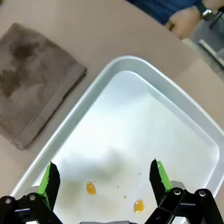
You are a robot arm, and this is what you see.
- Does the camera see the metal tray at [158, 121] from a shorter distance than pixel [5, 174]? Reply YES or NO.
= NO.
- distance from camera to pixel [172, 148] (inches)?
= 11
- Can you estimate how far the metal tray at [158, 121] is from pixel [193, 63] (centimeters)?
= 16
